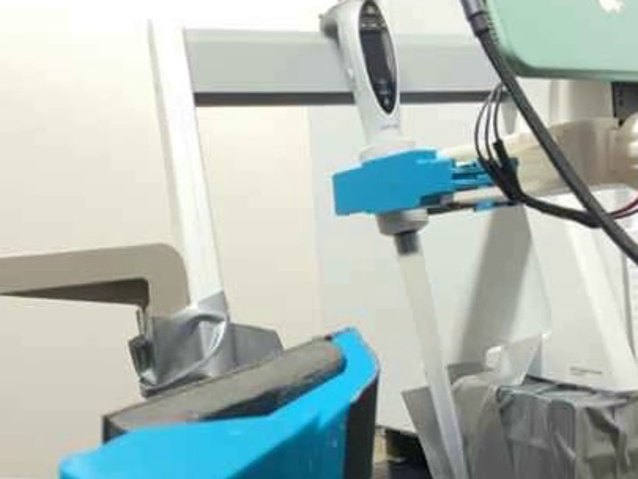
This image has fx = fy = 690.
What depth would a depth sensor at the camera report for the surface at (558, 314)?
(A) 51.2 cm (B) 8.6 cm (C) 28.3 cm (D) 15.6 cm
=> (A) 51.2 cm
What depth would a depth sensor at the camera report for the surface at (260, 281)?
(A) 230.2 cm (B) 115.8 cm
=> (B) 115.8 cm
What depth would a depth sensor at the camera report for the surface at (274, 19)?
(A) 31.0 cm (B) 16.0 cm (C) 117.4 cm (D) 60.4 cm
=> (C) 117.4 cm
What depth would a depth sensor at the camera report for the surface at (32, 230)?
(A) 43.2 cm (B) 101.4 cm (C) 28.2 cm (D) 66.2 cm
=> (B) 101.4 cm
